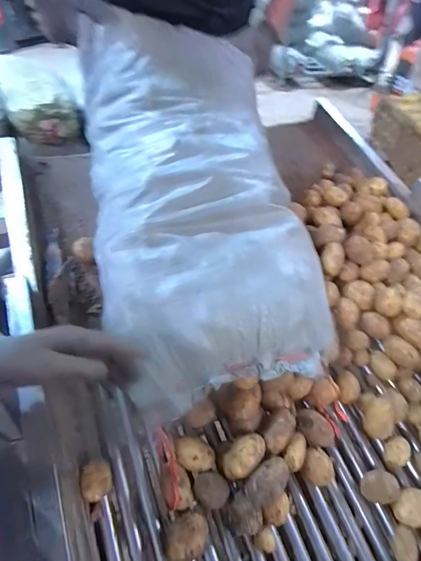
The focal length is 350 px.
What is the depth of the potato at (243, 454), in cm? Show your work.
Opposite edges: (262, 436), (224, 475)
Physical size ≈ 7.2 cm
Size in pixels = √((262 − 224)² + (475 − 436)²) = 54 px
Depth = focal length × physical size ÷ size in pixels = 350 × 7.2 ÷ 54 = 46.7 cm
